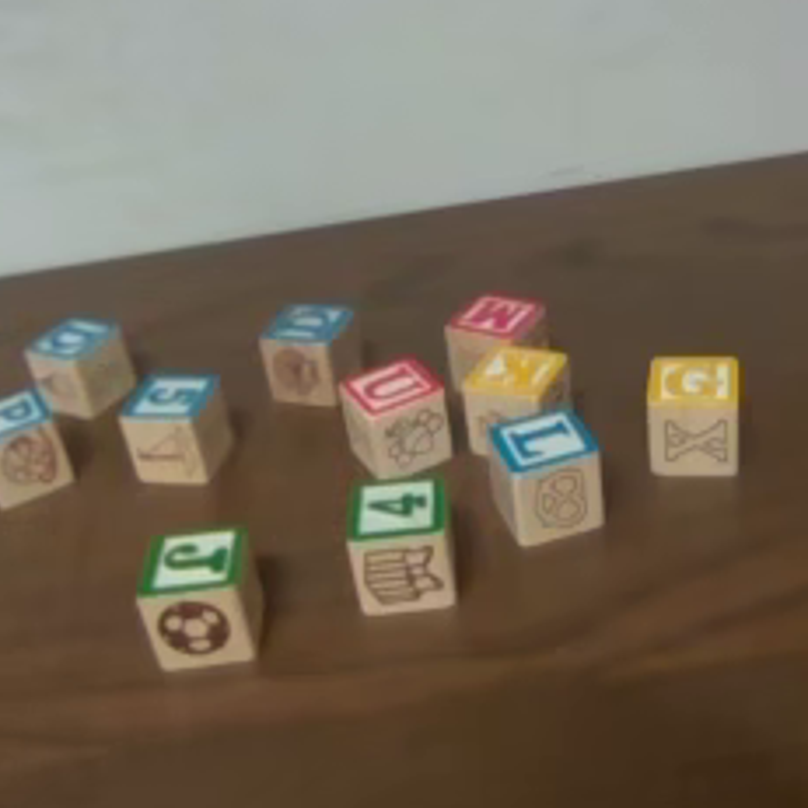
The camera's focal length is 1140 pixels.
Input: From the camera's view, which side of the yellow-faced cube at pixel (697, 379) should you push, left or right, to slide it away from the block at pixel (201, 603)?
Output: Left.
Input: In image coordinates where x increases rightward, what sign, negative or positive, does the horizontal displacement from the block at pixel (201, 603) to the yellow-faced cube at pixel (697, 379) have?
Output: Positive.
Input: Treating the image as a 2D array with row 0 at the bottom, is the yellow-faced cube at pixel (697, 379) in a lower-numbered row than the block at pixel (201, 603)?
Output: No.
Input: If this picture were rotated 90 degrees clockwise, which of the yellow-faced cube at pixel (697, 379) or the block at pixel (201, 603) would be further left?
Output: The block.
